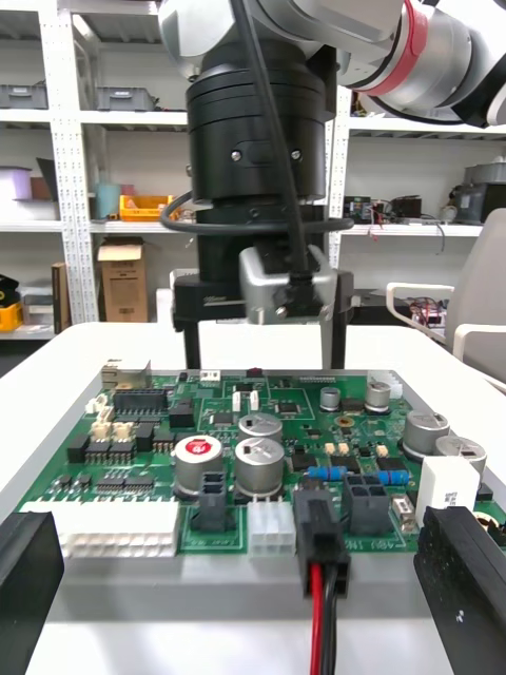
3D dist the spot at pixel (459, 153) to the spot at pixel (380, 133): 61.1 cm
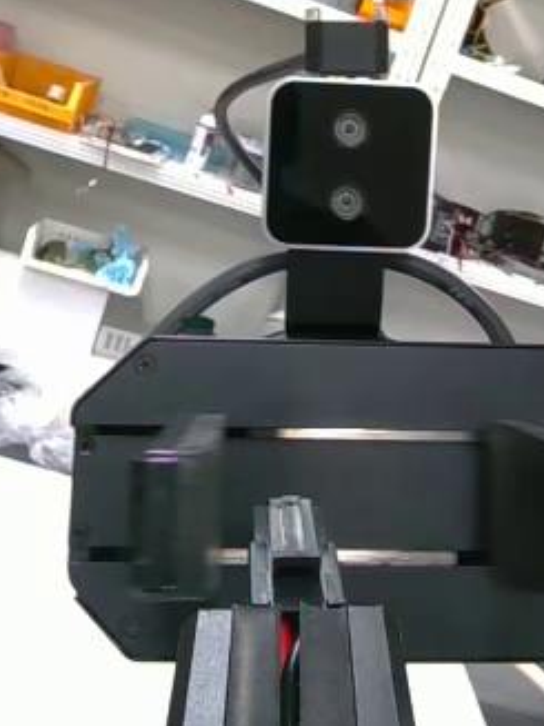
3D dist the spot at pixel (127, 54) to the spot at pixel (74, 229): 57.1 cm
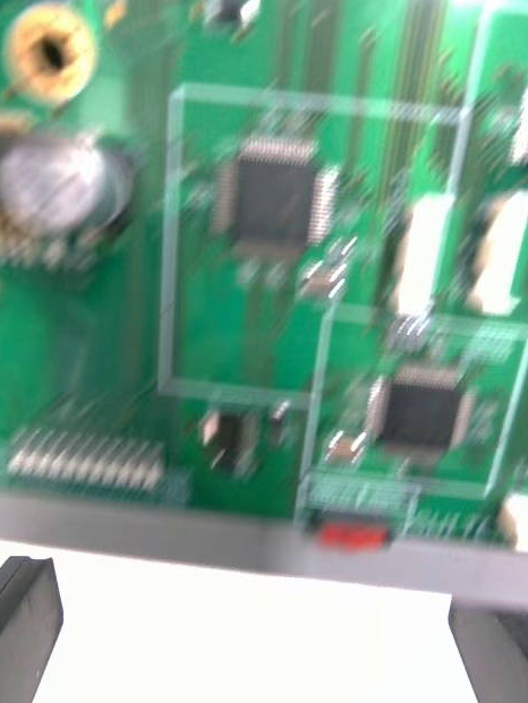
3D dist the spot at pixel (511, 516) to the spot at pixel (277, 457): 3.4 cm
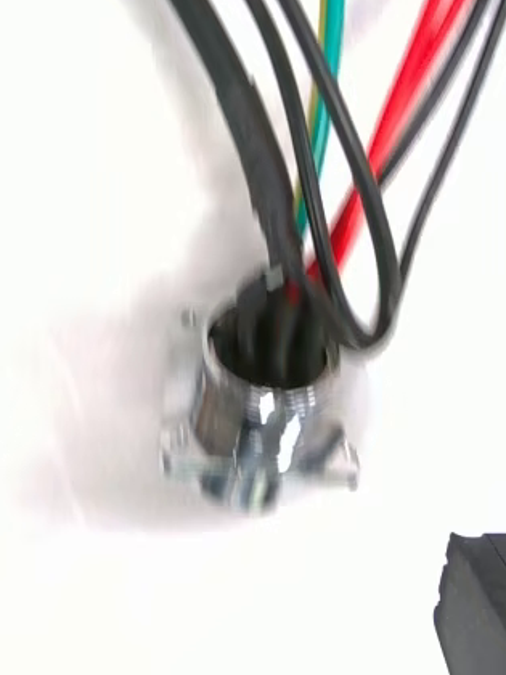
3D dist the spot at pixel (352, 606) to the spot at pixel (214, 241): 8.7 cm
